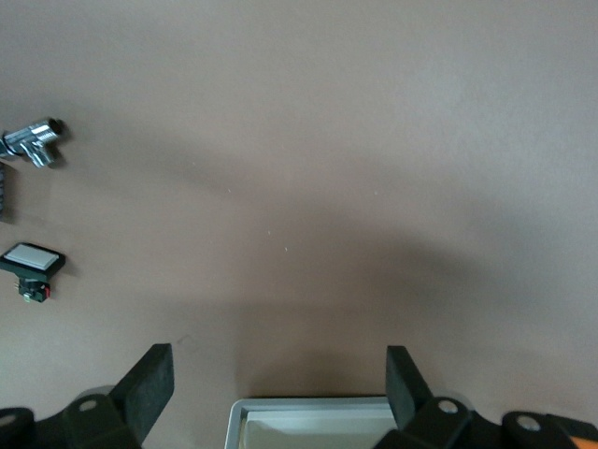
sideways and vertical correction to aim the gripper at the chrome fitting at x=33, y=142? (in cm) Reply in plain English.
Depth aside, aligning with the chrome fitting at x=33, y=142 needs a move of 23.6 centimeters to the left and 12.6 centimeters up.

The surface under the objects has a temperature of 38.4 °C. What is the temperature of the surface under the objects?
38.4 °C

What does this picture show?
A mostly bare beige-grey surface seen from above, with black gripper fingers and part of a pale tray at the bottom and a few small objects at the left edge.

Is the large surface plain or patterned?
Plain, with a few tiny pale specks

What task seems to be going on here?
Possibly picking up or sorting small parts

